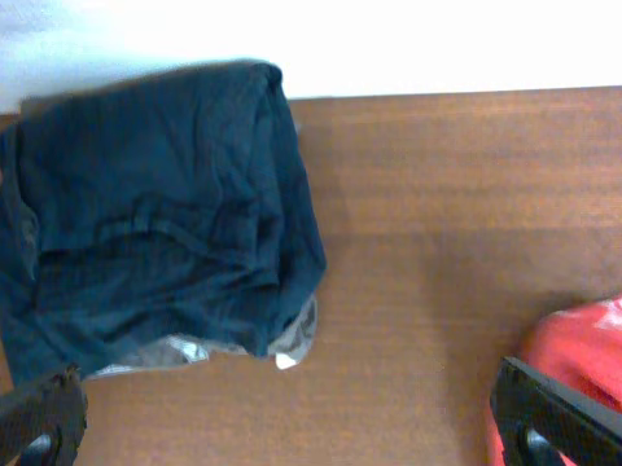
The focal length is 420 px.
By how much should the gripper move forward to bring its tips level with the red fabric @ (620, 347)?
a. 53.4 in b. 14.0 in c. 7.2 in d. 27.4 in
c
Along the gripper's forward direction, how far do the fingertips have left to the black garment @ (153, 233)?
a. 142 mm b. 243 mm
b
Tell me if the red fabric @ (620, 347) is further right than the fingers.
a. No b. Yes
b
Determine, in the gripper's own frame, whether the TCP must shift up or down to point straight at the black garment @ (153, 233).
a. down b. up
a
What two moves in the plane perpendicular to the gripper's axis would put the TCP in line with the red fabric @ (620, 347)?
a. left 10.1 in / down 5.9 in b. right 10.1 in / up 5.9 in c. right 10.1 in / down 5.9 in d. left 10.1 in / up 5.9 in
c
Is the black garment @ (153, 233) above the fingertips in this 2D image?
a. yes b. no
a
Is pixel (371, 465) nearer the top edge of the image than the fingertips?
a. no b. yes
a
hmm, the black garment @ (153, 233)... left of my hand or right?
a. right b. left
b
